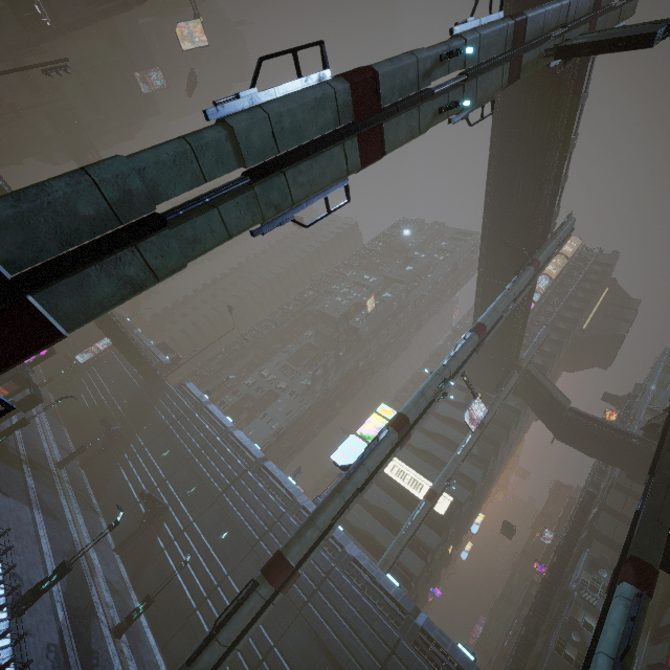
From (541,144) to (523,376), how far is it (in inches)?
1037

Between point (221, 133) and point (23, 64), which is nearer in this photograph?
point (221, 133)

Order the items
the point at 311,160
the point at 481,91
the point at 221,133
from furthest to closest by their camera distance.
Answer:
1. the point at 481,91
2. the point at 311,160
3. the point at 221,133

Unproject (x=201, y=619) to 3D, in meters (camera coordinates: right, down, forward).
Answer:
(-9.70, 20.65, 24.34)

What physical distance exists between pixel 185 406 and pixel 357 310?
39.3 m

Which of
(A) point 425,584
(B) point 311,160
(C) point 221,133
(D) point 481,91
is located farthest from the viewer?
(A) point 425,584

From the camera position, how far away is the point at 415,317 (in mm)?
74250

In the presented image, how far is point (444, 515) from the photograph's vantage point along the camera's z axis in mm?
36125

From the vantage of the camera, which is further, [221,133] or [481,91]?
[481,91]

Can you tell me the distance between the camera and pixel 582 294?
57125mm

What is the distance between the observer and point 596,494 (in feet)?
118

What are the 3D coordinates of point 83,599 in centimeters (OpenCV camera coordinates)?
(-1554, 1631, 2067)

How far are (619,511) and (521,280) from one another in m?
27.3

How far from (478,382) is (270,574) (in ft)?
126

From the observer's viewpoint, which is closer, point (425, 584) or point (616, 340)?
point (425, 584)

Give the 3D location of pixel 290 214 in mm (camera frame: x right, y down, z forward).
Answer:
(-1132, -3076, 8523)

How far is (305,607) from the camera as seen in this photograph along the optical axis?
2361 centimetres

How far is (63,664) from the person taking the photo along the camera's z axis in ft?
52.4

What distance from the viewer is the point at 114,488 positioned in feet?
112

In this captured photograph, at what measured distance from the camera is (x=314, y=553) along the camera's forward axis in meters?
16.1

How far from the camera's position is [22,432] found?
1196 inches

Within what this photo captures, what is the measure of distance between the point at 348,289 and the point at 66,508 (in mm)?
56202

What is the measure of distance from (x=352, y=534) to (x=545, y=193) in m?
39.1
